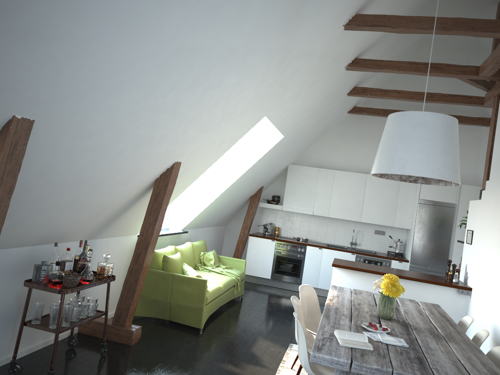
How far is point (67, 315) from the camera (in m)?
3.377
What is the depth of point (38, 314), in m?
3.341
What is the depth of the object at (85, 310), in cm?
367.8
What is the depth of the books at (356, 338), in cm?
281.5
